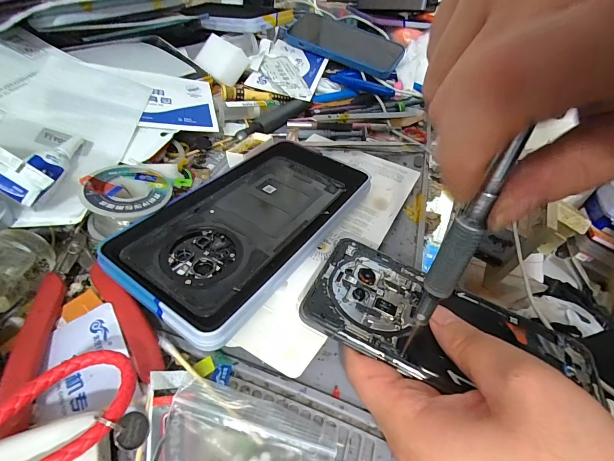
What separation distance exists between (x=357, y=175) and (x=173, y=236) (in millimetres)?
153

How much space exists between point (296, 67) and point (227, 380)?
376 mm

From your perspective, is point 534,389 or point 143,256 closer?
point 534,389

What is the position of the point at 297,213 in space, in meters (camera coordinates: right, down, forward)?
(-0.007, -0.013, 0.238)

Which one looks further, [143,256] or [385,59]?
[385,59]

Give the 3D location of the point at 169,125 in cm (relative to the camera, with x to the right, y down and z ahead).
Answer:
(-12.6, -9.7, 29.7)

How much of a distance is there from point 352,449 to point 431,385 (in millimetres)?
48

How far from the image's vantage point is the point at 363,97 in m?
0.42

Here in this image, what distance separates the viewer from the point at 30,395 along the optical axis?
0.419ft

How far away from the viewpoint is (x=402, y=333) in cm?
17.2

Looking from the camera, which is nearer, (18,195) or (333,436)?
(333,436)

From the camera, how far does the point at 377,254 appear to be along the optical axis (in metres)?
0.21

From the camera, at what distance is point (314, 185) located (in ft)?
0.87

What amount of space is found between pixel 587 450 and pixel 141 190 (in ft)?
0.84

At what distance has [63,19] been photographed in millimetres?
298

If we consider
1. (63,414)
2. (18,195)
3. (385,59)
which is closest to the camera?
(63,414)

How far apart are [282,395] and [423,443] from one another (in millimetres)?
70

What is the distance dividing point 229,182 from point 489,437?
218mm

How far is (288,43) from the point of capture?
458mm

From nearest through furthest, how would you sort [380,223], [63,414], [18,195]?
[63,414]
[18,195]
[380,223]

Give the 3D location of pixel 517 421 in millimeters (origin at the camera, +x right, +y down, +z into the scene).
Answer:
(74, 67, 113)

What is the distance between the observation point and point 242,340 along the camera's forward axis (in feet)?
0.56

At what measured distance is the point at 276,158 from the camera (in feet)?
0.94
